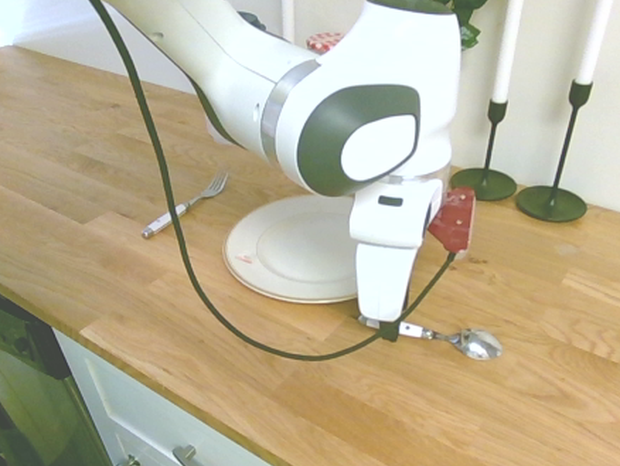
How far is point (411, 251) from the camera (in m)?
0.47
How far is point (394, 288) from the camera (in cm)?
48.1
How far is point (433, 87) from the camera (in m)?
0.42
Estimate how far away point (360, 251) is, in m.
0.48
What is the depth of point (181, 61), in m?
0.41
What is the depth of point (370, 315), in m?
0.51
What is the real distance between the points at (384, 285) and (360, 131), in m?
0.15
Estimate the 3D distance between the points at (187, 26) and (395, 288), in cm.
25.8
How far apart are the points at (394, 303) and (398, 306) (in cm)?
0.5
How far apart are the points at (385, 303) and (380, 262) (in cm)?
4.0
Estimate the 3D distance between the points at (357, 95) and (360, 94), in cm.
0.3
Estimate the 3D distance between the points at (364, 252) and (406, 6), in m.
0.19
